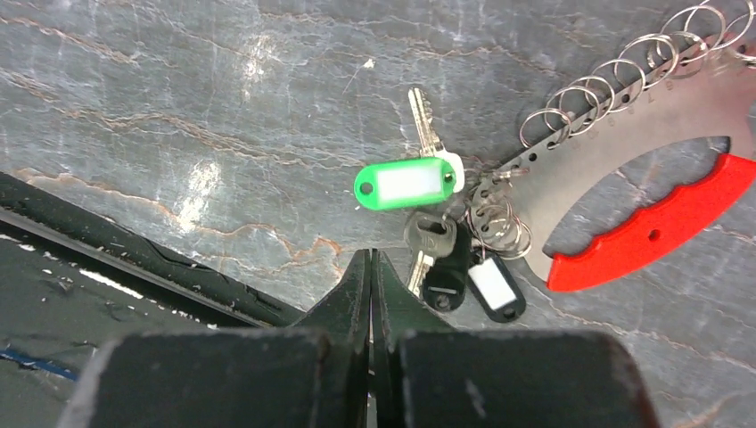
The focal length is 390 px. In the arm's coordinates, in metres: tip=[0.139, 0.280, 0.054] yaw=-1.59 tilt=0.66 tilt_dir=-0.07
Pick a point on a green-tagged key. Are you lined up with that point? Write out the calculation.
Green-tagged key: at (413, 182)
Where the gripper would land if it went straight down: (369, 230)
Offset right in the picture ≈ 0.022 m
Offset up in the picture ≈ 0.024 m
Picture right, in the arm's axes = (cos(yaw), sin(yaw)) = (cos(-1.59), sin(-1.59)) = (-0.019, -1.000)
Picture up, in the arm's axes = (-sin(yaw), cos(yaw)) = (1.000, -0.019)
Move = offset right × picture right + offset up × picture up = 0.022 × (-0.019, -1.000) + 0.024 × (1.000, -0.019) = (0.024, -0.022) m
Target = tip + move = (0.139, 0.280) + (0.024, -0.022) = (0.163, 0.258) m
Distance to move = √(0.024² + (-0.022)²) = 0.033 m
Lined up (within 0.02 m)? 0.033 ≥ 0.02, so no
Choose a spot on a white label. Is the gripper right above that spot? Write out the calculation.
White label: at (487, 276)
Where the gripper would land if it went straight down: (369, 230)
Offset right in the picture ≈ 0.062 m
Offset up in the picture ≈ -0.027 m
Picture right, in the arm's axes = (cos(yaw), sin(yaw)) = (cos(-1.59), sin(-1.59)) = (-0.019, -1.000)
Picture up, in the arm's axes = (-sin(yaw), cos(yaw)) = (1.000, -0.019)
Move = offset right × picture right + offset up × picture up = 0.062 × (-0.019, -1.000) + (-0.027) × (1.000, -0.019) = (-0.028, -0.061) m
Target = tip + move = (0.139, 0.280) + (-0.028, -0.061) = (0.111, 0.219) m
Distance to move = √((-0.028)² + (-0.061)²) = 0.067 m
Lined up (within 0.02 m)? 0.067 ≥ 0.02, so no
